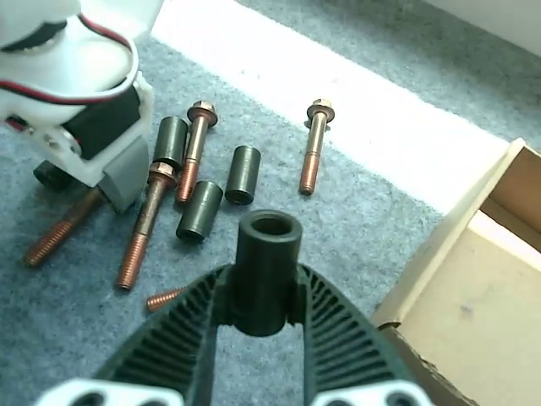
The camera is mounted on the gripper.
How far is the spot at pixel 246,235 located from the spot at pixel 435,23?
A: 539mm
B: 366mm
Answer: B
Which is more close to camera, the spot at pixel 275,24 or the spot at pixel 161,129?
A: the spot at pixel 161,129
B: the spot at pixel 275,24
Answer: A
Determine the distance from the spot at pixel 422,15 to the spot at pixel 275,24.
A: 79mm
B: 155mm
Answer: B
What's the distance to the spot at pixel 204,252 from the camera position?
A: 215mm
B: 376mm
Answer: A
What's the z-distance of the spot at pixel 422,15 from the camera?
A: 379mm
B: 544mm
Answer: A
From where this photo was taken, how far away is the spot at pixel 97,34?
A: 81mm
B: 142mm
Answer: B
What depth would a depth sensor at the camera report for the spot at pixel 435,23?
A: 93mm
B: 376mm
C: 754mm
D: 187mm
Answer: B
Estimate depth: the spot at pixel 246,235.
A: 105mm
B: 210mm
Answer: A
